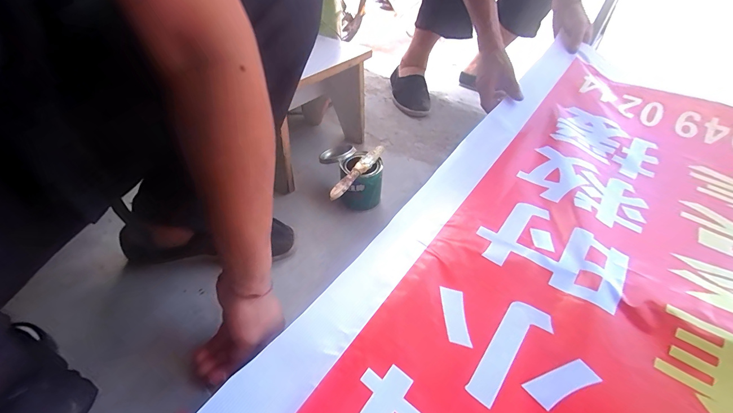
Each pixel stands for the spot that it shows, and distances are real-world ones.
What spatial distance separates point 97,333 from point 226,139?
36.6 cm

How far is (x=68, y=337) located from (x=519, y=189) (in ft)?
2.244

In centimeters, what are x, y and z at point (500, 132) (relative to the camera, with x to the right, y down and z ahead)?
(28.1, -15.5, 68.5)

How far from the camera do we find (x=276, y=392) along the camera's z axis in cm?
35.1

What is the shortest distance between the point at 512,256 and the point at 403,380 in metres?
0.227

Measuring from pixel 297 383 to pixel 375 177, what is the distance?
1.162 ft

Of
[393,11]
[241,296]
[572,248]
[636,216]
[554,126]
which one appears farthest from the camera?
[393,11]

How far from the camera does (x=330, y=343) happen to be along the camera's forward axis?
0.389 meters

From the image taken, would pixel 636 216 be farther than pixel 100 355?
Yes

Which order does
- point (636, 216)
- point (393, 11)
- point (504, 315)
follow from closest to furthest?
point (504, 315), point (636, 216), point (393, 11)

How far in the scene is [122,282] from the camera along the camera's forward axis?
0.497 metres

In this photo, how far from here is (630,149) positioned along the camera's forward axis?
0.639 m

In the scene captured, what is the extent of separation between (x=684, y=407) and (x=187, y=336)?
591 mm

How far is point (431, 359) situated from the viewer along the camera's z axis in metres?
0.384

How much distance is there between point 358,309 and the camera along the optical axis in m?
0.421

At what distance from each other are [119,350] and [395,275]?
37.7 centimetres

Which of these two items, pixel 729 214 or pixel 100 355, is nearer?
pixel 100 355

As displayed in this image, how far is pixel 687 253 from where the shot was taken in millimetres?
474

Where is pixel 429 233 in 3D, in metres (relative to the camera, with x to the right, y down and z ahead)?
(0.097, 0.041, 0.503)

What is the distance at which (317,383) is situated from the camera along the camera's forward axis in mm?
361

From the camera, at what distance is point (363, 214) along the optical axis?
641 millimetres

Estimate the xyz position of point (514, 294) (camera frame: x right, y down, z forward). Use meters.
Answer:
(0.194, 0.116, 0.430)

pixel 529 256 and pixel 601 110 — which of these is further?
pixel 601 110
